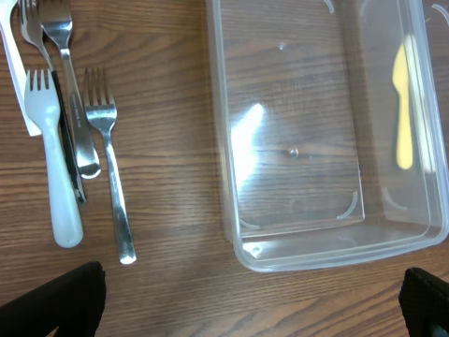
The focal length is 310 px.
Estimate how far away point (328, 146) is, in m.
0.34
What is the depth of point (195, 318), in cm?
28.0
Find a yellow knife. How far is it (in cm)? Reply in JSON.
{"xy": [399, 68], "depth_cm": 29.0}
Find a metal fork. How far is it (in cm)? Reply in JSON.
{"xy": [98, 99], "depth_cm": 27.8}
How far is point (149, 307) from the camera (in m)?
0.27
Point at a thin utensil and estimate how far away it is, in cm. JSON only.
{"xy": [42, 107], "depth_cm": 25.8}
